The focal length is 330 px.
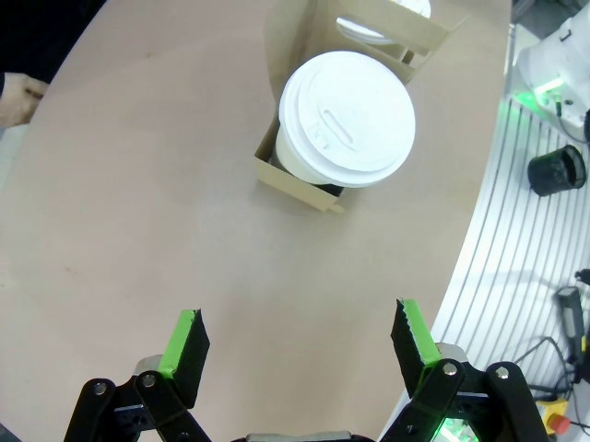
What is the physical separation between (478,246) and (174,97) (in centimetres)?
55.8

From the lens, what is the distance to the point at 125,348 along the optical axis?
34.3 cm

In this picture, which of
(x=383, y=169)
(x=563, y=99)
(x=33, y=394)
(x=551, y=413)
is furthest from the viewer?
(x=563, y=99)

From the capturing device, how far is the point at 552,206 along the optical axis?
592 millimetres

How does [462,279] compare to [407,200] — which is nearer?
[407,200]

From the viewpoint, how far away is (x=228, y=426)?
0.344 metres

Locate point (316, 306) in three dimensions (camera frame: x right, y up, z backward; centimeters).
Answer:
(2.4, -8.9, -36.2)

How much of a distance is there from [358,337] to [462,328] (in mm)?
304

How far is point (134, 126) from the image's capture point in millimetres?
363

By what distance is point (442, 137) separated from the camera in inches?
15.33

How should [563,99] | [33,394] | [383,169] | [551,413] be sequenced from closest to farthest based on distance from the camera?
1. [383,169]
2. [33,394]
3. [551,413]
4. [563,99]

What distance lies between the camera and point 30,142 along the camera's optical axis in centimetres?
34.9

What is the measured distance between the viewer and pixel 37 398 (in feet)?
1.061

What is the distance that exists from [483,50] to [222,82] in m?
0.395

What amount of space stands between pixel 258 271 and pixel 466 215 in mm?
264

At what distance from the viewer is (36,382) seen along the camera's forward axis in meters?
0.326

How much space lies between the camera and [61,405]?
32.6cm

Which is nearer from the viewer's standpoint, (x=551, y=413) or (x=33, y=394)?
(x=33, y=394)

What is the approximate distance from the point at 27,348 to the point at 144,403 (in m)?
0.423

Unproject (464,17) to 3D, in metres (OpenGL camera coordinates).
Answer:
(0.269, 0.331, -0.410)

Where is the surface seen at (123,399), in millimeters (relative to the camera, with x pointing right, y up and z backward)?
(-54, -55, -86)

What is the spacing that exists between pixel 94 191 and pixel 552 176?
2.563 feet

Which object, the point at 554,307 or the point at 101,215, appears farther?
the point at 554,307
